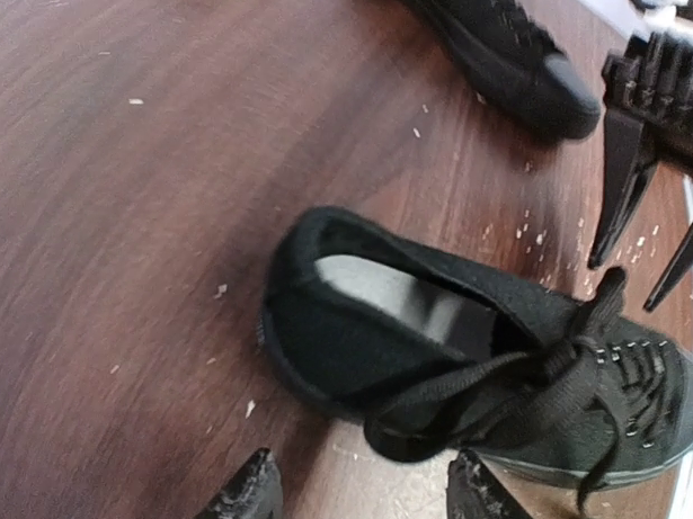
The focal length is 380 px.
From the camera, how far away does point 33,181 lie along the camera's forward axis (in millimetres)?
139

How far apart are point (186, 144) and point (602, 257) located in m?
0.21

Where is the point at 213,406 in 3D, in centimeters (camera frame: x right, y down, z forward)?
(-5.1, 5.5, 13.0)

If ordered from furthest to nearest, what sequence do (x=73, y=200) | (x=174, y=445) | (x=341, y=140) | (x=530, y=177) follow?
(x=530, y=177), (x=341, y=140), (x=73, y=200), (x=174, y=445)

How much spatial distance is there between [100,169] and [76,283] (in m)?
0.06

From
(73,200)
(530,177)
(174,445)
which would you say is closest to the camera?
(174,445)

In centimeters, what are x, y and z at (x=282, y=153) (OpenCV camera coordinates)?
(-3.1, -5.0, 17.4)

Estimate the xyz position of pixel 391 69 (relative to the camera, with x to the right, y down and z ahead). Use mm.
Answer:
(27, -118, 214)

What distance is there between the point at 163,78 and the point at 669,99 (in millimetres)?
247

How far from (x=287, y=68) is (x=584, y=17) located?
439 millimetres

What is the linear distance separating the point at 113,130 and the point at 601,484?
29.0cm

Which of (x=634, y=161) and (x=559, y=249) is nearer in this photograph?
(x=634, y=161)

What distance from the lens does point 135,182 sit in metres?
0.15

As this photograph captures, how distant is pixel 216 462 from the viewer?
0.12m

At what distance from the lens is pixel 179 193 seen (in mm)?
156

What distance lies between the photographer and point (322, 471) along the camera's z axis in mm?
131

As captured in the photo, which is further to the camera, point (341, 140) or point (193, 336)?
point (341, 140)

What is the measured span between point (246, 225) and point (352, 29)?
0.520ft

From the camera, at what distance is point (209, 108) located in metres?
0.17

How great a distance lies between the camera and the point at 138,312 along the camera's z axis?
0.442 feet

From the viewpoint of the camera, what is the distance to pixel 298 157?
176 millimetres

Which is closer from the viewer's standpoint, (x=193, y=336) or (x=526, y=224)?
(x=193, y=336)

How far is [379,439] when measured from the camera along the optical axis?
0.11 metres
